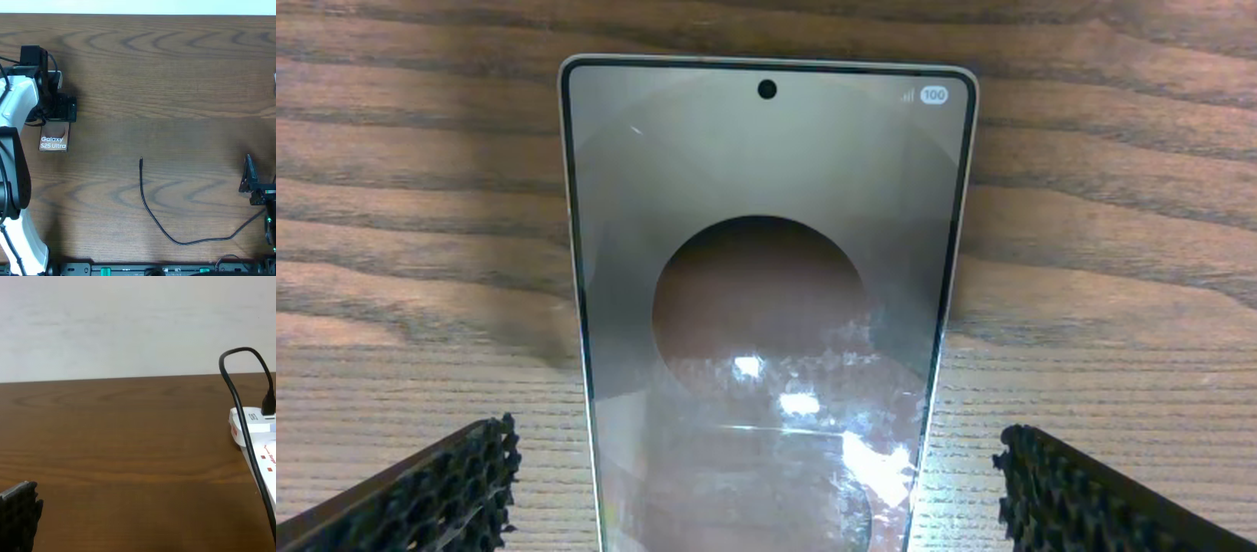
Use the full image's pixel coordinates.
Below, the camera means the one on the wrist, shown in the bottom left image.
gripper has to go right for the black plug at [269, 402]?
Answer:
Yes.
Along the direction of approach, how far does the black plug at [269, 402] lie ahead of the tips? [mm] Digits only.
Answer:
235
